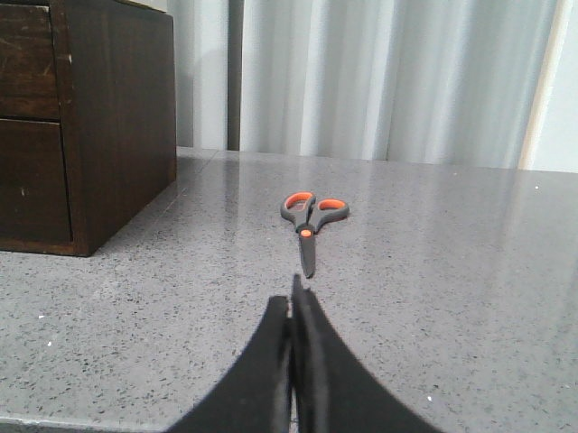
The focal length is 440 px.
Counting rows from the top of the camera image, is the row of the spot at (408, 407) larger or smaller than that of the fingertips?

larger

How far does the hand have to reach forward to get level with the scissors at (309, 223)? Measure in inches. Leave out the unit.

13.1

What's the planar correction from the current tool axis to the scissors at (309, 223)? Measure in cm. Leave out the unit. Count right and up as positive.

1.9, -11.0

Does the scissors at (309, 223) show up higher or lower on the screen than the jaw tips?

higher

